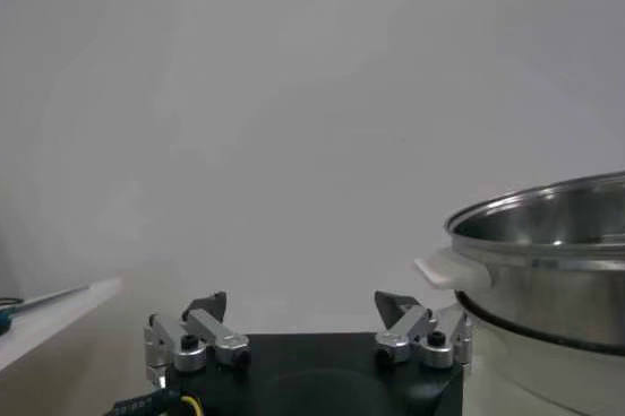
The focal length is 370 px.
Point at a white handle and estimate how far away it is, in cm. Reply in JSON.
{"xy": [451, 271], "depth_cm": 31.1}
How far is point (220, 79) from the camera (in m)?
0.64
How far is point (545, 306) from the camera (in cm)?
25.6
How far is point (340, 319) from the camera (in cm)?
66.6
